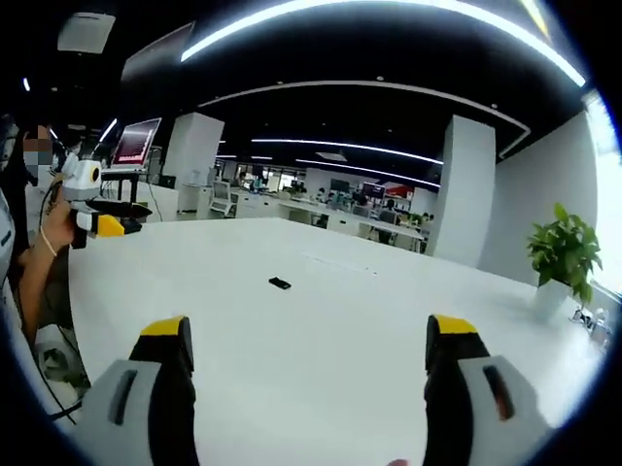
- Measure how far the spot at pixel <181, 315> and the spot at pixel <318, 184> are from each other.
(1) 483cm
(2) 958cm
- 1
- I want to know how far the spot at pixel <189, 153> is from the camera.
(1) 194cm
(2) 380cm
- 2
- Please tell me the depth of the spot at pixel <340, 332> as seen from the camera.
(1) 53cm
(2) 26cm
(3) 13cm
(4) 6cm
- 2
- Give the 3D distance separating the spot at pixel <340, 332> and the spot at pixel <189, 153>.
(1) 319cm
(2) 489cm
(3) 750cm
- 2
- Checking: how far is the spot at pixel <318, 184> from my camera right now?
(1) 487cm
(2) 222cm
- 1
- Which is nearer in depth, the spot at pixel <472, 245> or the spot at pixel <204, 107>?
(1) the spot at pixel <204, 107>
(2) the spot at pixel <472, 245>
- 2
